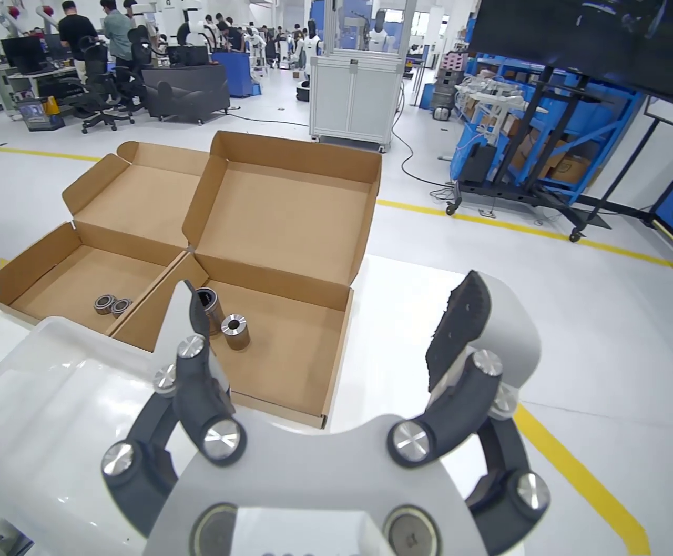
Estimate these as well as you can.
Camera-to-surface at 57,288 range? Roughly is fine.
Answer: Roughly 18 inches.
Camera-to-surface at 495,385 range? Roughly is fine.
Answer: Roughly 3 inches.
Camera-to-surface at 313,307 range? Roughly is fine.
Answer: Roughly 19 inches.
Camera-to-surface at 481,225 range? Roughly is fine.
Answer: Roughly 75 inches.
Camera-to-surface at 395,193 range? Roughly is fine.
Answer: Roughly 85 inches.
